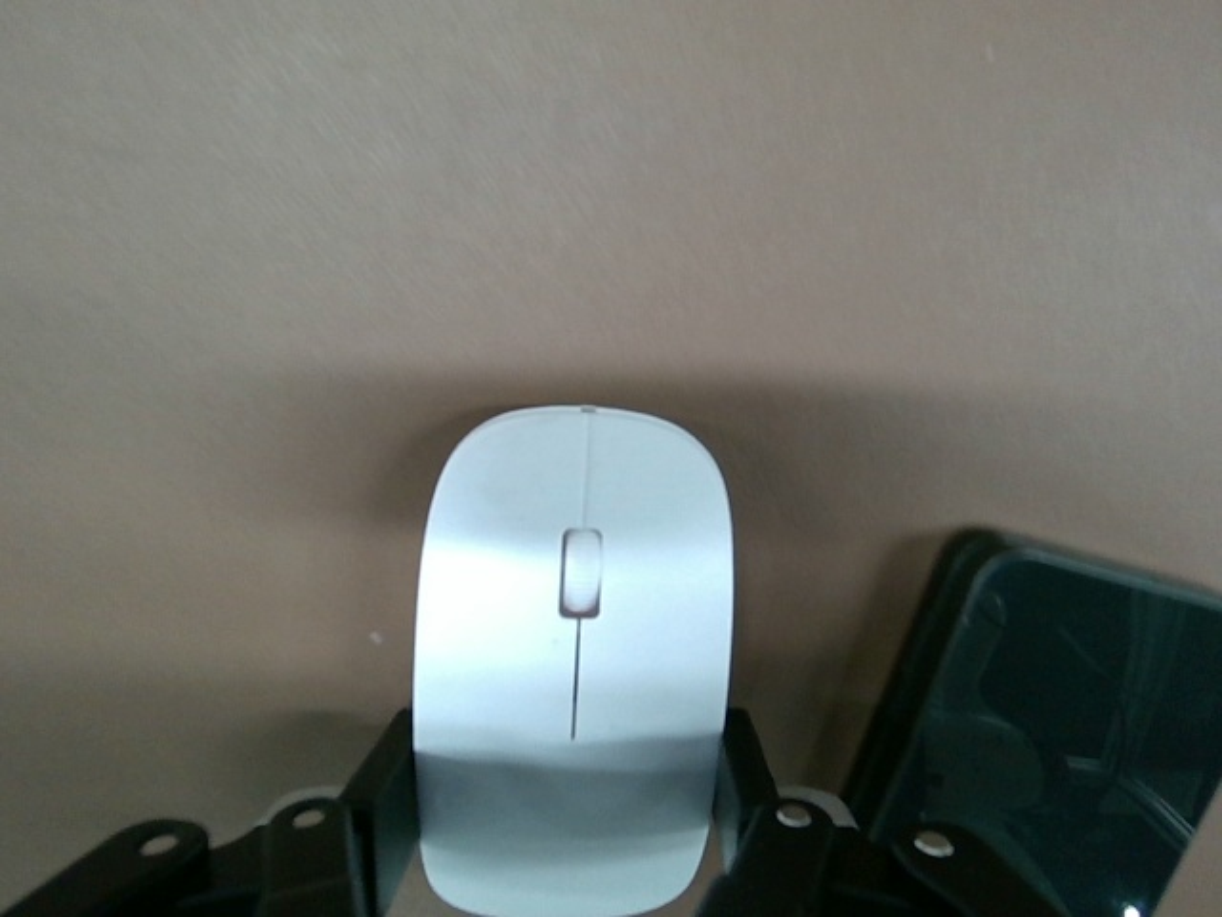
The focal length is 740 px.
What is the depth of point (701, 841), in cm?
14.1
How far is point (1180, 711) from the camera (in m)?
0.16
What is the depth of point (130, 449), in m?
0.14
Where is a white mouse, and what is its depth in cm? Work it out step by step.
Location: (575, 606)
Edges: (414, 655), (727, 671)
Size in pixels = √((727 - 414)² + (671 - 655)²) = 313 px
Physical size ≈ 5.7 cm
Depth = focal length × physical size / size in pixels = 740 × 5.7 / 313 = 13.5 cm
